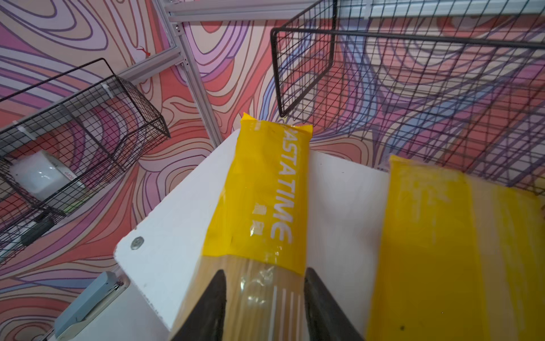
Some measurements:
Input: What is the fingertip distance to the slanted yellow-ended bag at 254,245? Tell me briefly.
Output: The gap is 3.3 centimeters.
